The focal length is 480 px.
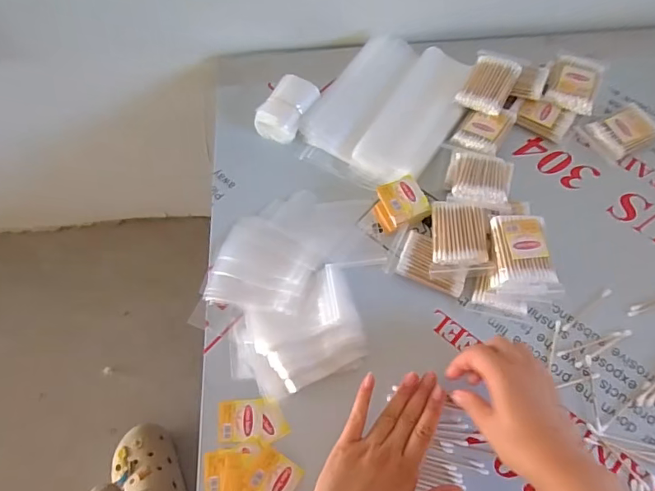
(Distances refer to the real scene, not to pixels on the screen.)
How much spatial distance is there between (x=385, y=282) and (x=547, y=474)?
23.2 centimetres

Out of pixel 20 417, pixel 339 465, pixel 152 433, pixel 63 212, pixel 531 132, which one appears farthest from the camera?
pixel 63 212

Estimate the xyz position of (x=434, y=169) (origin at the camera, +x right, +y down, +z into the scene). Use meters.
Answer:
(0.129, -0.092, 0.577)

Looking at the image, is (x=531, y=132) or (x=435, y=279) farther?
(x=531, y=132)

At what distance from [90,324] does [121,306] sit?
0.237 feet

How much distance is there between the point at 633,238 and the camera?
53.8 centimetres

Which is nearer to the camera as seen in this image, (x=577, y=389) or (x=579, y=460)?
(x=579, y=460)

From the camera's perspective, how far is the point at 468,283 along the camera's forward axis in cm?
50.9

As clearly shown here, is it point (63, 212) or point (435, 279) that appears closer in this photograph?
point (435, 279)

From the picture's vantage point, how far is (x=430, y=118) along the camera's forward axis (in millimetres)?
598

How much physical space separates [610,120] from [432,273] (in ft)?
1.012

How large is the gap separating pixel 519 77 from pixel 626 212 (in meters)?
0.204

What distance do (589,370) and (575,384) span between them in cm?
2.0

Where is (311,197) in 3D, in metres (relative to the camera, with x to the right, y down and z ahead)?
(-0.018, -0.057, 0.569)

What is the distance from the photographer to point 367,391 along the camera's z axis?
44.9 centimetres

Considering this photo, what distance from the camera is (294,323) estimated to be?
493 mm

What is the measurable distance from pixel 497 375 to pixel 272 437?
220 mm

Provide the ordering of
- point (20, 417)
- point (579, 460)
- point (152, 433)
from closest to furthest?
point (579, 460), point (152, 433), point (20, 417)

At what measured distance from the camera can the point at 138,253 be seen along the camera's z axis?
1.045 meters

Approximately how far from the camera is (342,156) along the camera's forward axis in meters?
0.582

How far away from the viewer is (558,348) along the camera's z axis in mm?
487

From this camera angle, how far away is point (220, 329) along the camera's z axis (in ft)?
1.661

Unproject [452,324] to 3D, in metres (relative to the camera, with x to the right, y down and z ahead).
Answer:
(0.131, 0.083, 0.499)
